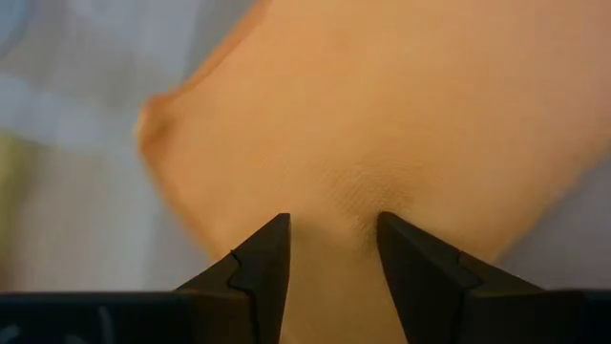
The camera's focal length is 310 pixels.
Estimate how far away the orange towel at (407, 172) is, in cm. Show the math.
Real span ≈ 17.5 cm
Edges: (151, 172), (581, 172)
Span in the image = 581 - 151 = 430 px
Distance = focal length * real span / span in the image = 310 * 17.5 / 430 = 12.6 cm
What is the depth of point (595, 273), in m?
0.086
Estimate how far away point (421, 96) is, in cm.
11.4
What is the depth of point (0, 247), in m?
0.193
